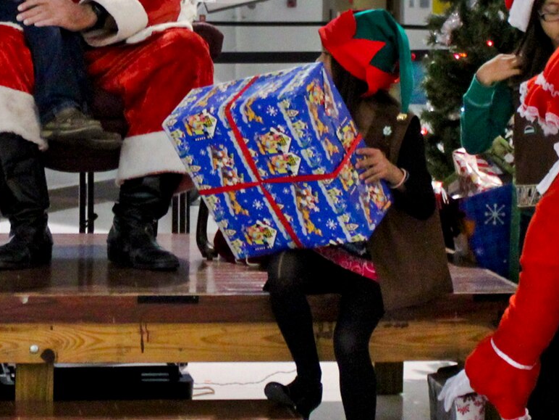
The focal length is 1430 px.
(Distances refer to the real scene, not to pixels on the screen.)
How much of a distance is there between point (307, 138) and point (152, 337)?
59 cm

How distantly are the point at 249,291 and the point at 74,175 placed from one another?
24.9 feet

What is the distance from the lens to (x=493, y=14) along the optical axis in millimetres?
4549

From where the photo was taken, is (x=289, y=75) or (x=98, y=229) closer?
(x=289, y=75)

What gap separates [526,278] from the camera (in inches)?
122

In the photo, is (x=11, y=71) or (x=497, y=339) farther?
(x=11, y=71)

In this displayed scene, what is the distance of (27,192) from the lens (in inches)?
147

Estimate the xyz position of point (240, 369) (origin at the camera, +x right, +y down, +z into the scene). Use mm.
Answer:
(-129, 516, 4717)

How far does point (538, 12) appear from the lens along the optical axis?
3.74 meters

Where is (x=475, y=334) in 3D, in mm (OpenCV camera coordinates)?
(467, 295, 3550)

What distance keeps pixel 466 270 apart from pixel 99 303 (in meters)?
1.12

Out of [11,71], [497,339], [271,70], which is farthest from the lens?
[271,70]

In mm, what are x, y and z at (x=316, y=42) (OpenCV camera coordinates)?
(443, -2018, 17301)

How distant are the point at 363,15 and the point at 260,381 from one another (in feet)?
5.10

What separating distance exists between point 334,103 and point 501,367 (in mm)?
684

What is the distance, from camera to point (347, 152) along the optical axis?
3.29m

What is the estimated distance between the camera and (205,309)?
133 inches

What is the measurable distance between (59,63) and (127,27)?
20cm

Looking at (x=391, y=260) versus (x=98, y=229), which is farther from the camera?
(x=98, y=229)

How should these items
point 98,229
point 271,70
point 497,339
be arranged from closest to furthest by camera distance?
point 497,339 → point 98,229 → point 271,70

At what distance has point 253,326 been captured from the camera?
3.42 m

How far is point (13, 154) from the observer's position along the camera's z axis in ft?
12.1

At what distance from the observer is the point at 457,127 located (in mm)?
4778
